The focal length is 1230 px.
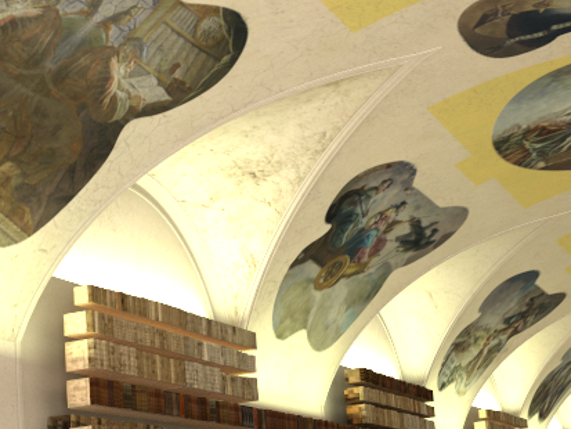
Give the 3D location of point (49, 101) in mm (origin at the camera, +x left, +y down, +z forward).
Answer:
(2115, -997, 11674)

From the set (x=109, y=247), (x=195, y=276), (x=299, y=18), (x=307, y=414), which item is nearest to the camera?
(x=299, y=18)

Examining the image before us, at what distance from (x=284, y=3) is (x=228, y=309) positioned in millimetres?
5653

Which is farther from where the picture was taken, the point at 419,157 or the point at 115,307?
the point at 419,157

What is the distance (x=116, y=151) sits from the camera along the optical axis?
1281 centimetres

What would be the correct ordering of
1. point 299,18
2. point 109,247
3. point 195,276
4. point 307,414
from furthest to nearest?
point 307,414 → point 195,276 → point 109,247 → point 299,18

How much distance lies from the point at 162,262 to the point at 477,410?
1469cm

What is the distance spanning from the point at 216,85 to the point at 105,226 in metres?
2.71

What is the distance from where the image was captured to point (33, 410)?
1282cm

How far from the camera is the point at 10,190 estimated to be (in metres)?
12.0

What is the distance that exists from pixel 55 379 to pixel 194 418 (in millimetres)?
1936

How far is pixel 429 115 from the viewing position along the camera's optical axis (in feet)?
51.6

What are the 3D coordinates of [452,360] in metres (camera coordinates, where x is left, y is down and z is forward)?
(-3.36, 2.93, 24.49)

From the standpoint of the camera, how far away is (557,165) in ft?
61.4

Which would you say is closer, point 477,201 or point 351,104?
point 351,104

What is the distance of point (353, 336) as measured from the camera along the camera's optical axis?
19.9 m

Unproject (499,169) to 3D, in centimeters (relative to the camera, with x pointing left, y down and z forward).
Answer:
(-319, -68, 1823)

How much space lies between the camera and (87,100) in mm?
12005

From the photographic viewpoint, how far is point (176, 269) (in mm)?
16190

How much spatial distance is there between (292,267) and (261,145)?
2.35 metres

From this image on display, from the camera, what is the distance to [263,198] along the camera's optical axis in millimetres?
16012

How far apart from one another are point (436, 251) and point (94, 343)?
27.8 feet

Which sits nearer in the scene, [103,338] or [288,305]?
[103,338]
